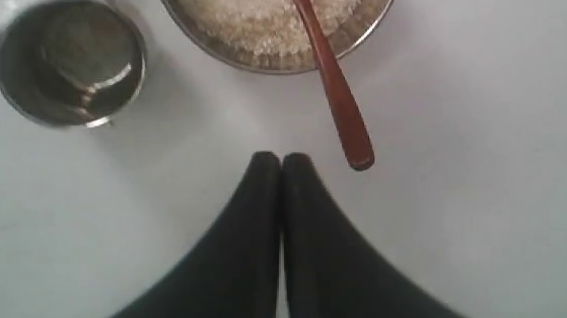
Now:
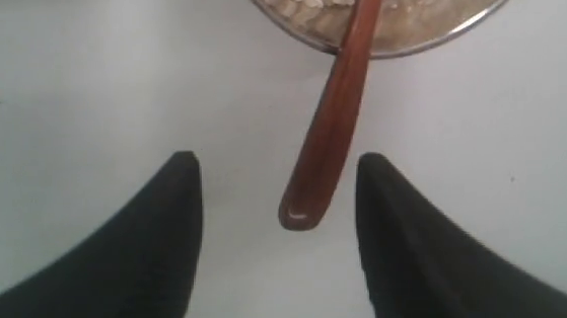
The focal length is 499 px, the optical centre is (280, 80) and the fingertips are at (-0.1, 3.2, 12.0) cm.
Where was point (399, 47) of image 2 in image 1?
[363, 34]
